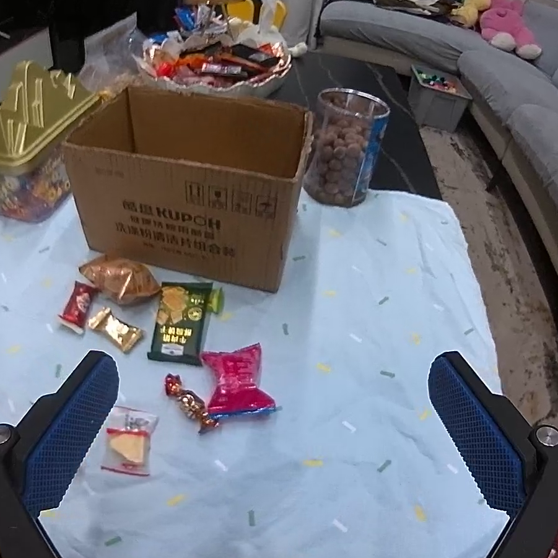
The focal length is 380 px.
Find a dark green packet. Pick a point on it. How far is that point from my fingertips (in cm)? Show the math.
Where the fingertips would meet: pixel (277, 345), depth ≈ 12.9 cm
Dark green packet: pixel (183, 306), depth ≈ 36.7 cm
Ahead = object depth - fingertip depth = 36.7 - 12.9 = 23.8 cm
Right of the fingertips ≈ -9.0 cm
Down from the fingertips ≈ 3.0 cm
Total distance = sqrt(ahead^2 + right^2 + down^2) = sqrt(23.8^2 + (-9.0)^2 + 3.0^2) = 25.6 cm
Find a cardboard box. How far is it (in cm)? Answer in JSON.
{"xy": [180, 181], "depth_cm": 32.5}
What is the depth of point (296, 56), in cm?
100.2
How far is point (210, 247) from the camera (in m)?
0.379
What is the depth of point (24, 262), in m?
0.403
